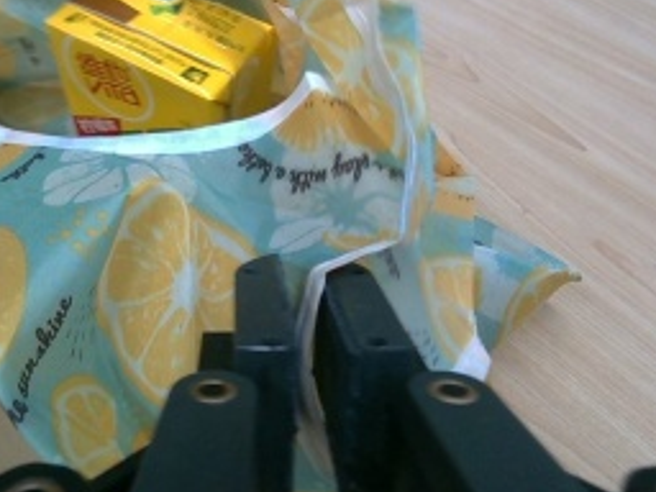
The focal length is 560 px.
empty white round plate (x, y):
not found
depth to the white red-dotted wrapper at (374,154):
no white red-dotted wrapper visible
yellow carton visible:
yes
